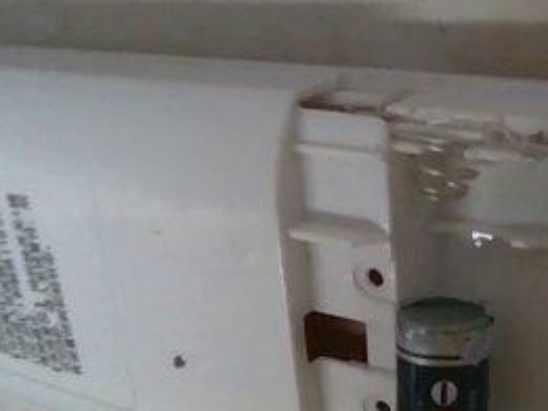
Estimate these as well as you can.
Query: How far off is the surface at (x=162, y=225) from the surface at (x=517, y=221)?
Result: roughly 39 millimeters
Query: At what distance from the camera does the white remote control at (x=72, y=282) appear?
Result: roughly 107 millimeters
